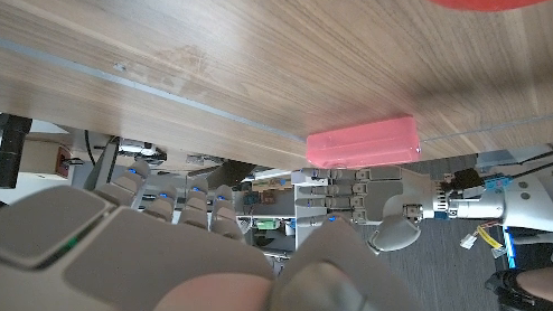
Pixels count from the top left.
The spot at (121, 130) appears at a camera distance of 49 centimetres.
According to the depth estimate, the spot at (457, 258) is 164 centimetres from the camera.
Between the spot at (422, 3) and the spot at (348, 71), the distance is 10 centimetres.
